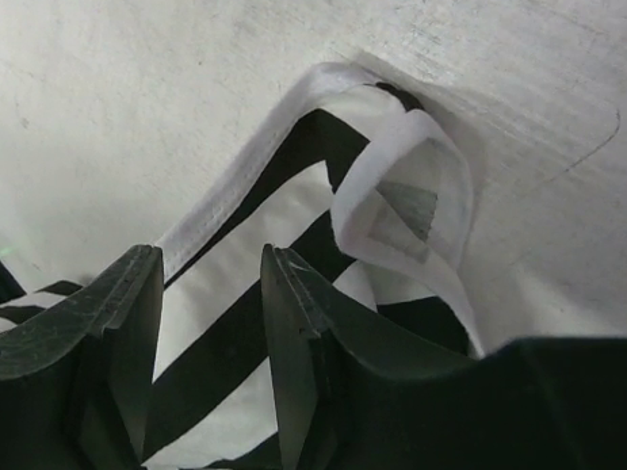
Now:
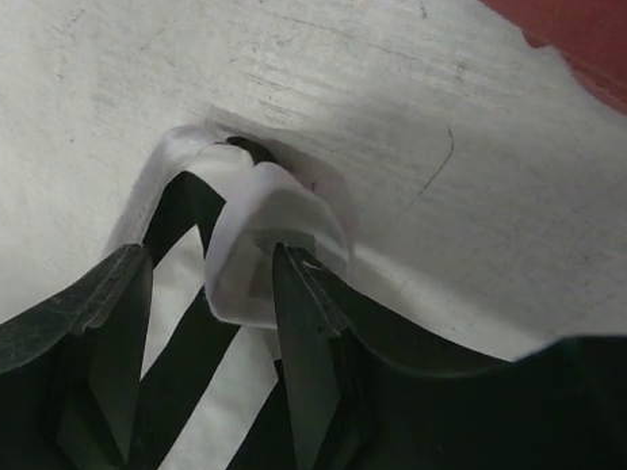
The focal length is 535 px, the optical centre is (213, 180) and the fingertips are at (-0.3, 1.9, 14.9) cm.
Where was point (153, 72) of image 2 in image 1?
[307, 7]
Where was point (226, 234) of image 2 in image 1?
[369, 174]
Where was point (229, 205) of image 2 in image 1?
[374, 145]
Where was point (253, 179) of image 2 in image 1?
[405, 124]
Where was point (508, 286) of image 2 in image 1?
out of view
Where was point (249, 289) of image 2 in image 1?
[370, 231]
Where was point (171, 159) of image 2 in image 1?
[313, 92]
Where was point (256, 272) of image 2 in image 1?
[377, 219]
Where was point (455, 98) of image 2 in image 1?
out of view
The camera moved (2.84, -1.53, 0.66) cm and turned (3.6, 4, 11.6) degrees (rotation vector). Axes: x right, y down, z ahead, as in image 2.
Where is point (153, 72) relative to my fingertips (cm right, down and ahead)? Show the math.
Same point in image 1: (307, 7)
Lens distortion: small
Corrected for the turn = (307, 7) rotated by (-3.6, -4, -11.6) degrees = (235, 33)
Shift in x = 235 - 153 = 82 px
Pixels from centre = 235 - 213 = 22 px
Depth = (focal length · move right - pixels from centre · move ahead) / shift = (535 · 2.84 - 22 · 0.66) / 82 = (1519.4 - 14.52) / 82 = 1504.88 / 82 = 18.4 cm
Right of the camera = (x - centre x) · depth / focal length = (153 - 213) · 18.4 / 535 = -2.1 cm
Down from the camera = (y - centre y) · depth / focal length = (72 - 180) · 18.4 / 535 = -3.7 cm
From the fingertips = (right, down, depth) - fingertips = (-2.1, -3.7, 18.4) - (-0.3, 1.9, 14.9) = (-1.8, -5.6, 3.5) cm
Would the fingertips close on that exact spot? no
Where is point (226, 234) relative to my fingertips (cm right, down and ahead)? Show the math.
Same point in image 1: (369, 174)
Lens distortion: small
Corrected for the turn = (369, 174) rotated by (-3.6, -4, -11.6) degrees = (328, 180)
Shift in x = 328 - 226 = 102 px
Pixels from centre = 328 - 213 = 115 px
Depth = (focal length · move right - pixels from centre · move ahead) / shift = (535 · 2.84 - 115 · 0.66) / 102 = (1519.4 - 75.9) / 102 = 1443.5 / 102 = 14.2 cm
Right of the camera = (x - centre x) · depth / focal length = (226 - 213) · 14.2 / 535 = 0.3 cm
Down from the camera = (y - centre y) · depth / focal length = (234 - 180) · 14.2 / 535 = 1.4 cm
From the fingertips = (right, down, depth) - fingertips = (0.3, 1.4, 14.2) - (-0.3, 1.9, 14.9) = (0.6, -0.5, -0.7) cm
Would the fingertips close on that exact spot? yes
